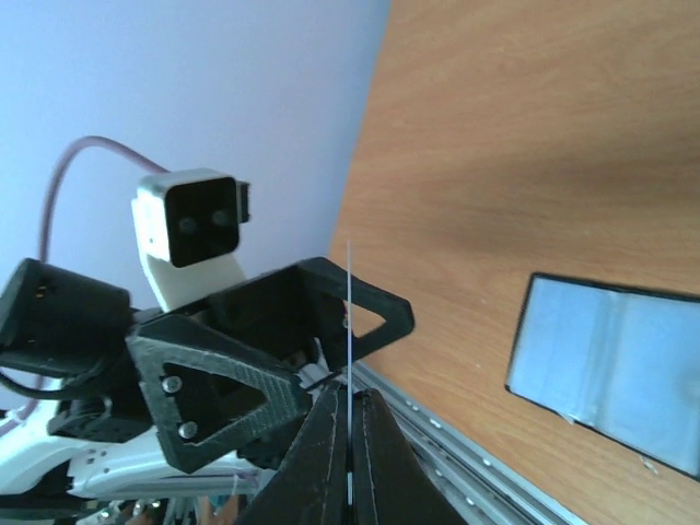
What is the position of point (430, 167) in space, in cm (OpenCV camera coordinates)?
(10.3, -11.3, 53.1)

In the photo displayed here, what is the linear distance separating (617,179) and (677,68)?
83mm

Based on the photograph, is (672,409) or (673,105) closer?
(672,409)

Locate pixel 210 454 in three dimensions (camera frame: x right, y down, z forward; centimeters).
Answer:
(-5.6, 8.0, 17.6)

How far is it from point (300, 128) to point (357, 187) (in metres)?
0.16

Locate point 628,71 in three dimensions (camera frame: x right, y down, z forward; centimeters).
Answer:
(21.9, -14.6, 33.1)

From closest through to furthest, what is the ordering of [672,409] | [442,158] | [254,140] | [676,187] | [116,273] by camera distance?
[672,409] → [676,187] → [442,158] → [116,273] → [254,140]

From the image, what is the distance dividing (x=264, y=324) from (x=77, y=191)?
546 mm

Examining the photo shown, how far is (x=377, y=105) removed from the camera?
2.261 ft

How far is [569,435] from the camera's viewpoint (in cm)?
31.3

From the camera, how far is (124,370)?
0.26 meters

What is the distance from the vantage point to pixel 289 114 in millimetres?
743

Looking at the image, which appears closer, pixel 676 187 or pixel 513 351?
pixel 676 187

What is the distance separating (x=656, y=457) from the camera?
252 mm

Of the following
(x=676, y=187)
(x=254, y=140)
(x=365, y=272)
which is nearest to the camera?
(x=676, y=187)

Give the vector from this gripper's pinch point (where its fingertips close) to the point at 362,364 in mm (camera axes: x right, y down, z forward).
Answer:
(20, 106, 477)

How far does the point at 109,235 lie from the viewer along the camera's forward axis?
25.72 inches

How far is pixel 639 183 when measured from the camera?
30.6 cm

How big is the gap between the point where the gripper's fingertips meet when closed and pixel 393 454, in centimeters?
3.2

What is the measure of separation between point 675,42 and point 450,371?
1.063 feet

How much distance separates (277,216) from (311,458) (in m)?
0.71

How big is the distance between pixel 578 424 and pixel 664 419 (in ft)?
0.22

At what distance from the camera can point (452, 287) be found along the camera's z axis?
0.45 metres

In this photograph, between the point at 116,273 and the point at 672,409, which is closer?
the point at 672,409

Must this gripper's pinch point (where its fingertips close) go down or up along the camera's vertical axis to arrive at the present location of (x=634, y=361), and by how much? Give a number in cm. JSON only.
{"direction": "down", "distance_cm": 3.2}

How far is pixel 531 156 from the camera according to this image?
0.40 meters

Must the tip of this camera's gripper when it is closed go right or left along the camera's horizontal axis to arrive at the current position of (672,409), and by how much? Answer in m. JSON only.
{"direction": "right", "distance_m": 0.190}
